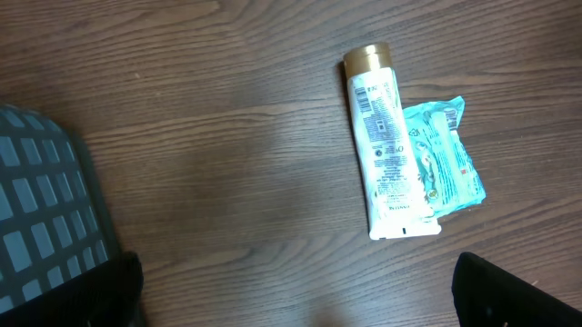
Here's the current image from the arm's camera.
(1) Splitting the photo down the middle, which half would be safe to throw away if the teal packet @ column 449, row 178 is needed, left or right?
Solution: left
(2) If rows were numbered upward starting from the bottom edge, which of the gold cap @ column 366, row 58 or the teal packet @ column 449, row 178 would be in a higher-numbered row?
Solution: the gold cap
(3) Suppose a robot drags the teal packet @ column 449, row 178 a little to the right. Relative to the image, is that toward the centre or away from the centre?
Solution: away from the centre
